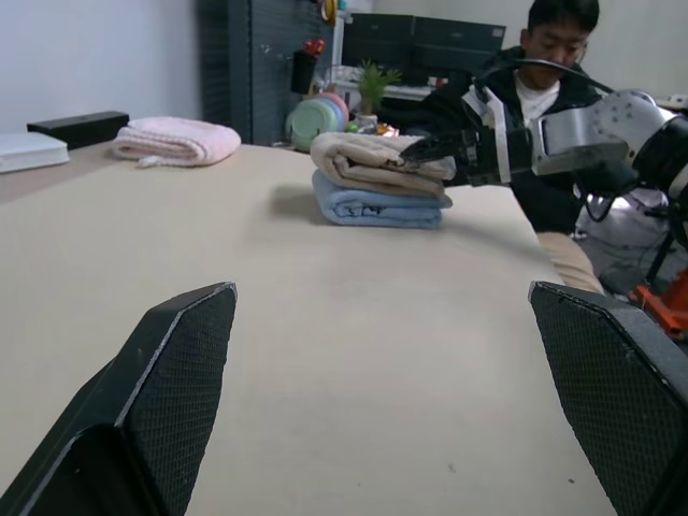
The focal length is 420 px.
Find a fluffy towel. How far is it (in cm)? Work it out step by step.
Pixel: (166, 140)
Edge pixels: (113, 141), (240, 141)
Apparent span = 240 − 113 = 127 px
True span ≈ 19.1 cm
Distance = focal length × true span ÷ apparent span = 420 × 19.1 ÷ 127 = 63.2 cm
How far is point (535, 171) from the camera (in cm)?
43.1
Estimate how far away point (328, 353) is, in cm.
27.4
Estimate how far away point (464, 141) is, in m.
0.440
